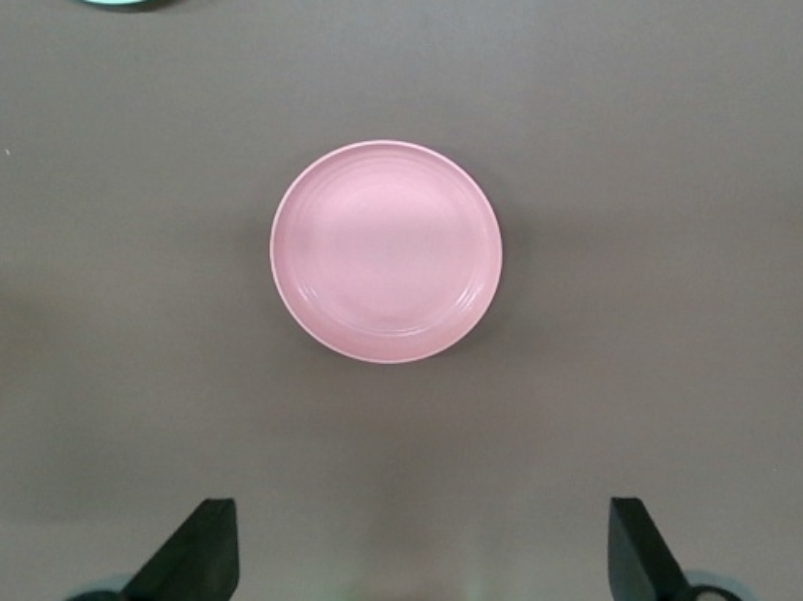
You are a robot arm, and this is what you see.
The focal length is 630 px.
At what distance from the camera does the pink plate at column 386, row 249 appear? Around 57cm.
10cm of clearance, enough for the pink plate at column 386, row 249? no
